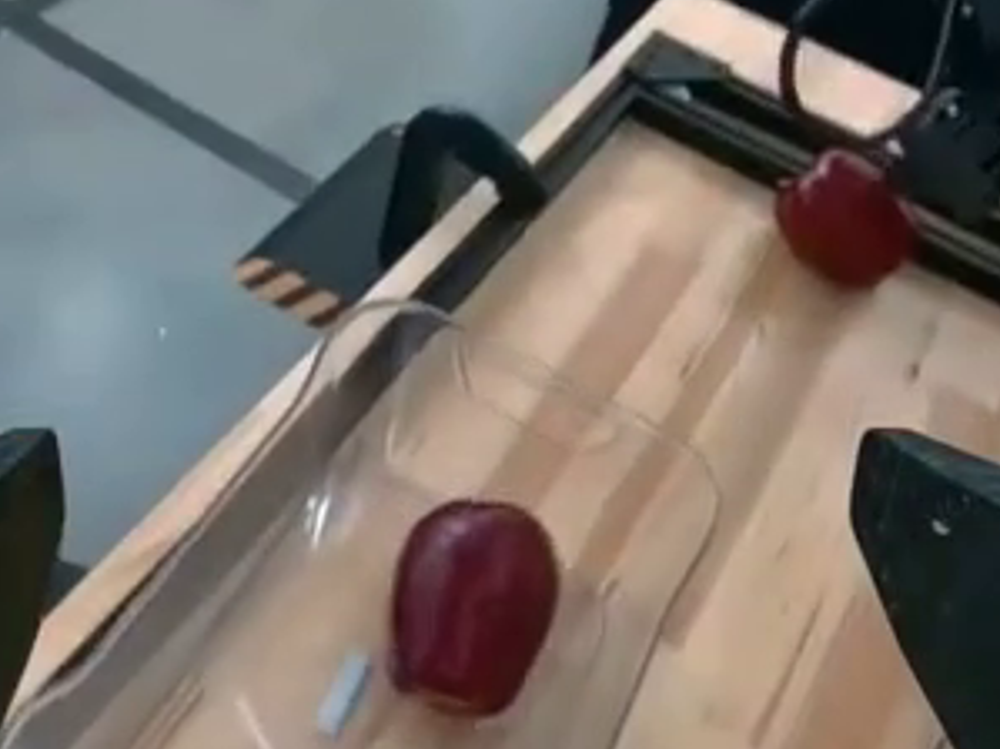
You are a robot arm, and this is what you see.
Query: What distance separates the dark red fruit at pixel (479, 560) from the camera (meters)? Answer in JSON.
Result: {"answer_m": 0.43}
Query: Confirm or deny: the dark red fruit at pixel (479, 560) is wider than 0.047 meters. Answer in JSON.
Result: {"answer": true}
